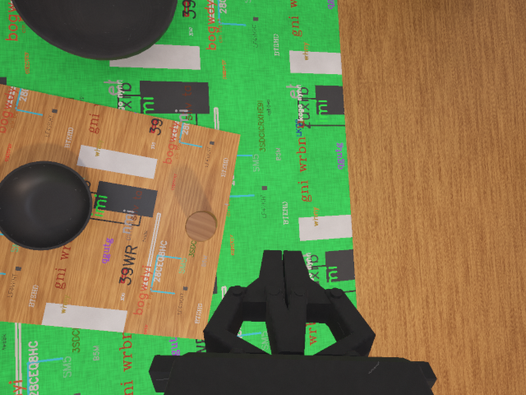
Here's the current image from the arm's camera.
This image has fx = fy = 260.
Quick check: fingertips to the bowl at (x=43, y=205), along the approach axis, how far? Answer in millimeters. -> About 169mm along the axis.
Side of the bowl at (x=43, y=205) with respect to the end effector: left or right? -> For the bowl at (x=43, y=205), it's left.
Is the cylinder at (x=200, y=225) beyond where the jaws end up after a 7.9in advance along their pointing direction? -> No
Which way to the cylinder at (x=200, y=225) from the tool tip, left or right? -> left
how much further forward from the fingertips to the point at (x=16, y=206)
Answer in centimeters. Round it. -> 16cm in the pointing direction.
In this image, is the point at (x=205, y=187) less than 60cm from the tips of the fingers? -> Yes
